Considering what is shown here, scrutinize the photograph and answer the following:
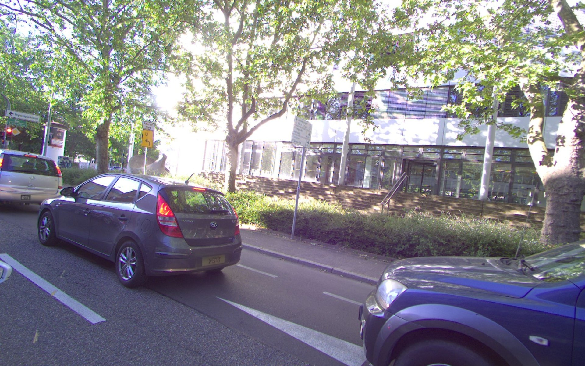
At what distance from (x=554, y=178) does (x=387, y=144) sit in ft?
47.7

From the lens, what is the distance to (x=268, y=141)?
26.3m

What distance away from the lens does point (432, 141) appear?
764 inches

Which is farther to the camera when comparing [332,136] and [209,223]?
[332,136]

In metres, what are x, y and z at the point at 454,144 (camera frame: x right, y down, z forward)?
(10.02, -2.82, 18.76)

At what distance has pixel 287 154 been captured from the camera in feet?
86.8

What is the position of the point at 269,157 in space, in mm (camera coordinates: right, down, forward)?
(-2920, -3934, 36507)

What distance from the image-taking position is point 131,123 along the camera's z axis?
21.1 metres

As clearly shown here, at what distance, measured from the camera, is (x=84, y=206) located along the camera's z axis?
4.76m

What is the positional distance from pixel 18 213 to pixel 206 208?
23.2 feet

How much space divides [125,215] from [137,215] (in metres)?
0.24

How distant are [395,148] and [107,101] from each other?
68.6 feet

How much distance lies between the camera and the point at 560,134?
6.88 m

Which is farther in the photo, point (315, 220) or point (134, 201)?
point (315, 220)

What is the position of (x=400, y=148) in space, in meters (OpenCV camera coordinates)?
(8.91, -3.46, 25.20)

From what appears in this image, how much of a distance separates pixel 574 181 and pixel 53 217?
10.4 meters

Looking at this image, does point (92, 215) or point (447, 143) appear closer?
point (92, 215)

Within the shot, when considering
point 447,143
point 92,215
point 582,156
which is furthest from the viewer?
point 447,143

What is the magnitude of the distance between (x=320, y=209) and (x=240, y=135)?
5.26 meters

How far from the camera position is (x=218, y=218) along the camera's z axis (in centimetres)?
450

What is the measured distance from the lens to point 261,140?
26725 mm

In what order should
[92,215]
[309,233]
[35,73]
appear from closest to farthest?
1. [92,215]
2. [309,233]
3. [35,73]

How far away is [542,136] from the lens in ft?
24.9
